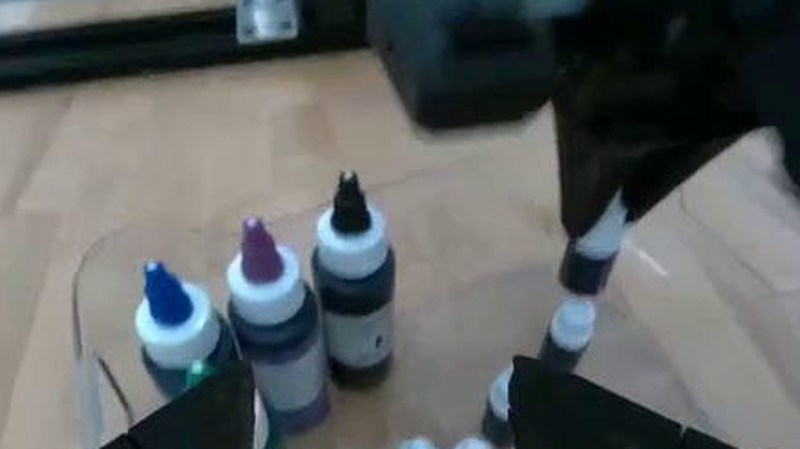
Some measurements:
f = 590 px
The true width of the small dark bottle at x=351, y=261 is 32 mm.
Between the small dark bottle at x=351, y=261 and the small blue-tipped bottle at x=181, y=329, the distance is 68 mm.
